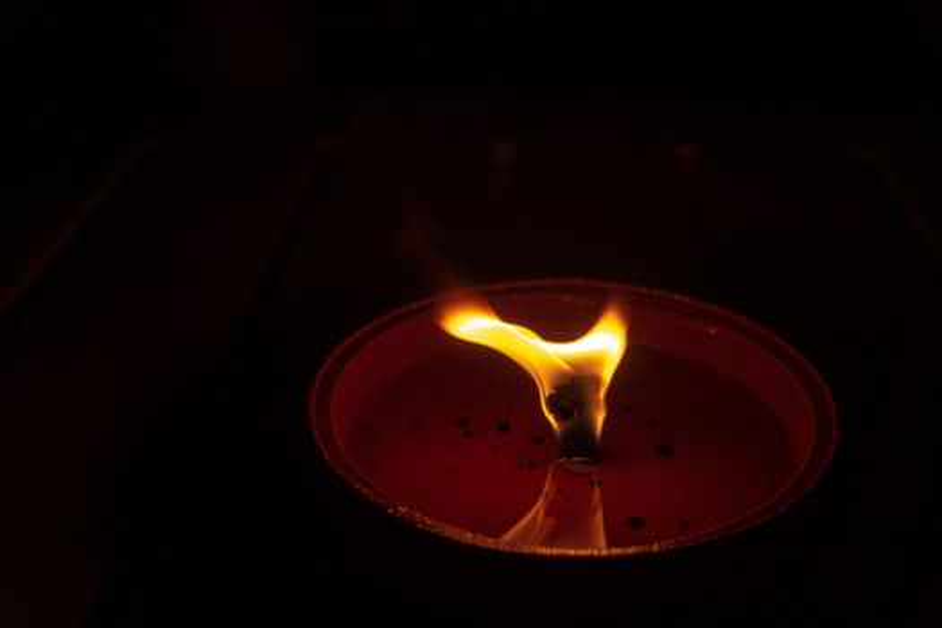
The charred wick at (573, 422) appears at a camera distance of 0.363 m.
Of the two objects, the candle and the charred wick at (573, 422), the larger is the candle.
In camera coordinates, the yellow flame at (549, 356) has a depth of 0.378 m.
